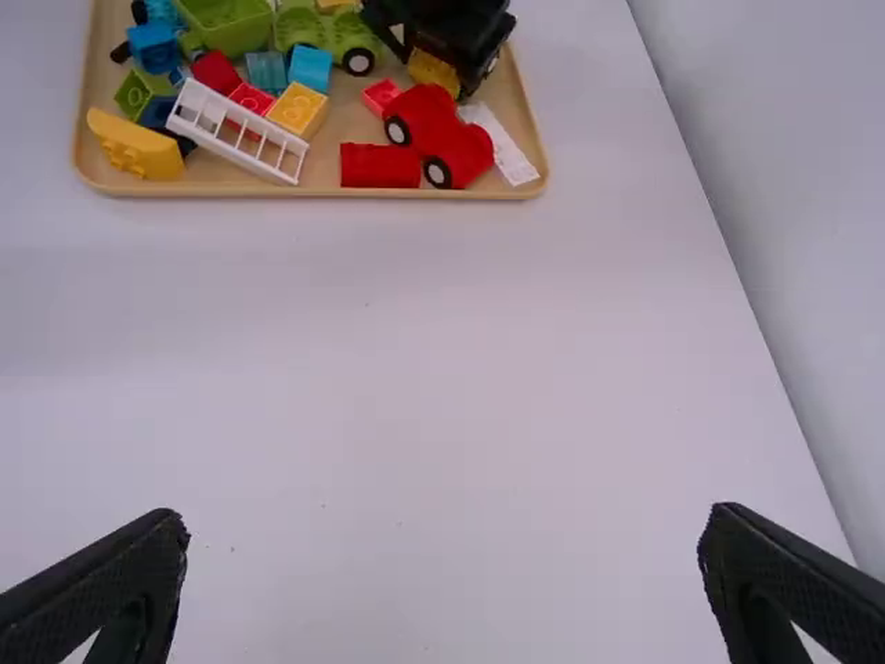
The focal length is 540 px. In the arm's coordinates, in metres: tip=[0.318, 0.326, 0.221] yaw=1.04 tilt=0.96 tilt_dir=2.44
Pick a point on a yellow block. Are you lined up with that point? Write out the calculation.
Yellow block: at (296, 109)
Where the gripper would land, going straight down: (347, 596)
Offset right in the image ~ -0.069 m
Offset up in the image ~ 0.351 m
Image right, in the arm's axes = (cos(yaw), sin(yaw)) = (cos(1.04), sin(1.04)) = (0.506, 0.862)
Image up, in the arm's axes = (-sin(yaw), cos(yaw)) = (-0.862, 0.506)
Move = offset right * image right + offset up * image up = -0.069 * (0.506, 0.862) + 0.351 * (-0.862, 0.506) = (-0.337, 0.118) m
Target = tip + move = (0.318, 0.326) + (-0.337, 0.118) = (-0.019, 0.444) m
Distance to move = sqrt((-0.337)**2 + 0.118**2) = 0.357 m
Lined up (within 0.02 m)? 0.357 >= 0.02, so no
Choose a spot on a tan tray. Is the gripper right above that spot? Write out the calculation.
Tan tray: at (277, 190)
Where the gripper would land, going straight down: (347, 596)
Offset right in the image ~ -0.075 m
Offset up in the image ~ 0.280 m
Image right, in the arm's axes = (cos(yaw), sin(yaw)) = (cos(1.04), sin(1.04)) = (0.506, 0.862)
Image up, in the arm's axes = (-sin(yaw), cos(yaw)) = (-0.862, 0.506)
Move = offset right * image right + offset up * image up = -0.075 * (0.506, 0.862) + 0.280 * (-0.862, 0.506) = (-0.279, 0.077) m
Target = tip + move = (0.318, 0.326) + (-0.279, 0.077) = (0.039, 0.403) m
Distance to move = sqrt((-0.279)**2 + 0.077**2) = 0.289 m
Lined up (within 0.02 m)? 0.289 >= 0.02, so no
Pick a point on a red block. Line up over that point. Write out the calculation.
Red block: at (376, 165)
Where the gripper would land, going straight down: (347, 596)
Offset right in the image ~ -0.002 m
Offset up in the image ~ 0.310 m
Image right, in the arm's axes = (cos(yaw), sin(yaw)) = (cos(1.04), sin(1.04)) = (0.506, 0.862)
Image up, in the arm's axes = (-sin(yaw), cos(yaw)) = (-0.862, 0.506)
Move = offset right * image right + offset up * image up = -0.002 * (0.506, 0.862) + 0.310 * (-0.862, 0.506) = (-0.268, 0.155) m
Target = tip + move = (0.318, 0.326) + (-0.268, 0.155) = (0.050, 0.481) m
Distance to move = sqrt((-0.268)**2 + 0.155**2) = 0.310 m
Already lined up (within 0.02 m)? 0.310 >= 0.02, so no
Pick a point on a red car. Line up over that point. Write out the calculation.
Red car: at (440, 137)
Where the gripper would land, going straight down: (347, 596)
Offset right in the image ~ 0.048 m
Offset up in the image ~ 0.341 m
Image right, in the arm's axes = (cos(yaw), sin(yaw)) = (cos(1.04), sin(1.04)) = (0.506, 0.862)
Image up, in the arm's axes = (-sin(yaw), cos(yaw)) = (-0.862, 0.506)
Move = offset right * image right + offset up * image up = 0.048 * (0.506, 0.862) + 0.341 * (-0.862, 0.506) = (-0.270, 0.214) m
Target = tip + move = (0.318, 0.326) + (-0.270, 0.214) = (0.048, 0.540) m
Distance to move = sqrt((-0.270)**2 + 0.214**2) = 0.345 m
Already lined up (within 0.02 m)? 0.345 >= 0.02, so no
